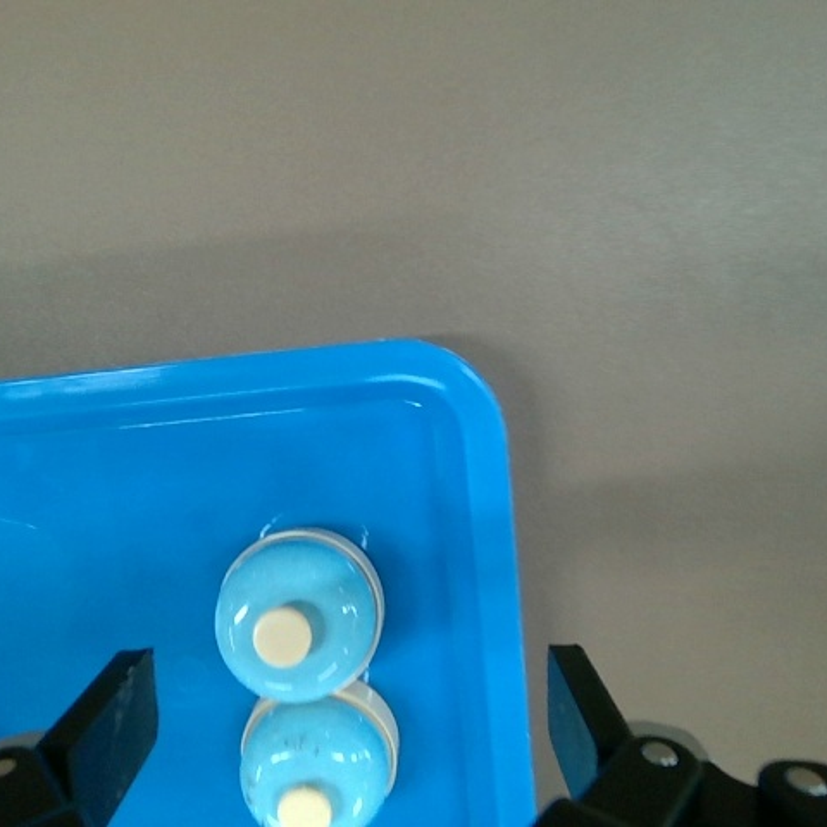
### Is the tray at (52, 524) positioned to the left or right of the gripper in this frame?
Left

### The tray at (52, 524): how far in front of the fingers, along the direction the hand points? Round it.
11 cm

